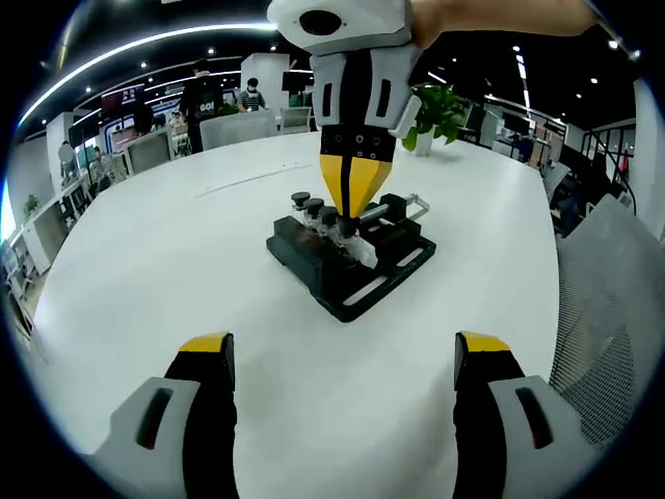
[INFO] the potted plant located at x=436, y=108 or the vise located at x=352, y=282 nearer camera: the vise
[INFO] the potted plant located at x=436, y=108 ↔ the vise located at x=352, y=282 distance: 68.4 centimeters
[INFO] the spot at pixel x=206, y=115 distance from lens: 162.7 centimeters
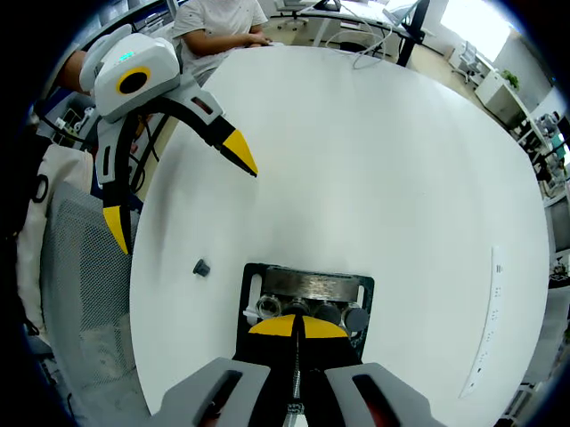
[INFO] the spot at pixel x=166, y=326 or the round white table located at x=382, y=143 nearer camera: the spot at pixel x=166, y=326
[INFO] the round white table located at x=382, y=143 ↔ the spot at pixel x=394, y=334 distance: 25.4 centimeters
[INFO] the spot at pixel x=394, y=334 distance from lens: 17.3 centimeters
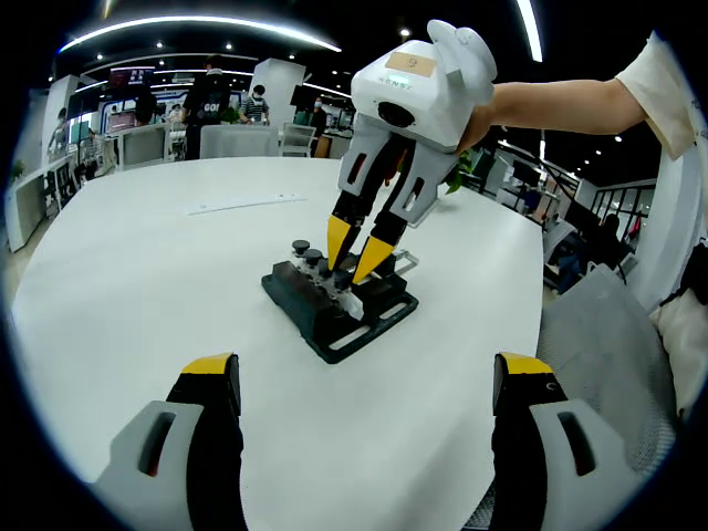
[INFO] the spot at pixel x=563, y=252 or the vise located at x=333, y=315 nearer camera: the vise located at x=333, y=315
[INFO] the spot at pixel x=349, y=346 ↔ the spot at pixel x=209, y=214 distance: 37.5 centimeters
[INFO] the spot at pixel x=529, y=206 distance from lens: 401.0 centimeters
